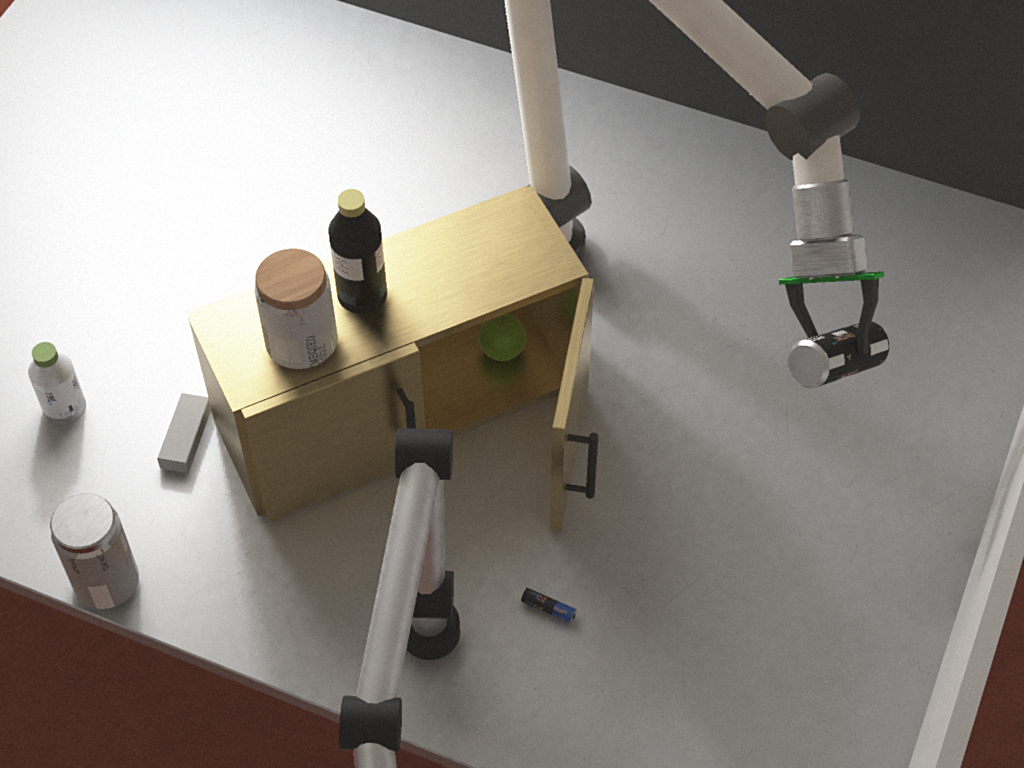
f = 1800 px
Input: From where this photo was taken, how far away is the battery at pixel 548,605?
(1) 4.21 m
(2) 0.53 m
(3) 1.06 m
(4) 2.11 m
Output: 4
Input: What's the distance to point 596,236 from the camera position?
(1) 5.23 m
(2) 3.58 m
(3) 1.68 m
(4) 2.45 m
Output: 4
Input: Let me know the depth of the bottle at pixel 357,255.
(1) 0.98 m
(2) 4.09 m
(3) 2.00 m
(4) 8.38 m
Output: 3
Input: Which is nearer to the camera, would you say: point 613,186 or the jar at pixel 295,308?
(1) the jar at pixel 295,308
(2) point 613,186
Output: 1
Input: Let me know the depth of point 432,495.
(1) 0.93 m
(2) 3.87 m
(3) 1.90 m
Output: 3
